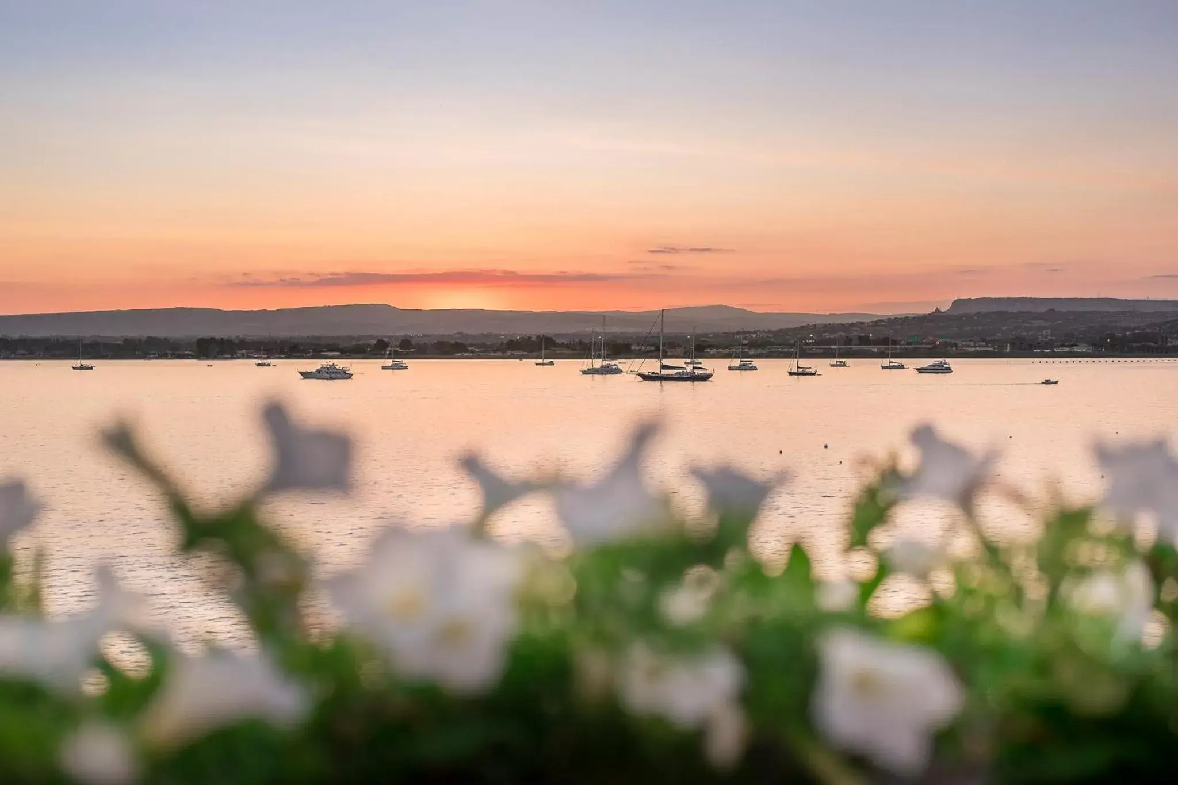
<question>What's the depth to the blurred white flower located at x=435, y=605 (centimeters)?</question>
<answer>64.8 cm</answer>
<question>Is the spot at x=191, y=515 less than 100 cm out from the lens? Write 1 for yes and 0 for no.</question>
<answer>1</answer>
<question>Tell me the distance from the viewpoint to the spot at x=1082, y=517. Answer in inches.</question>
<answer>25.9 in</answer>
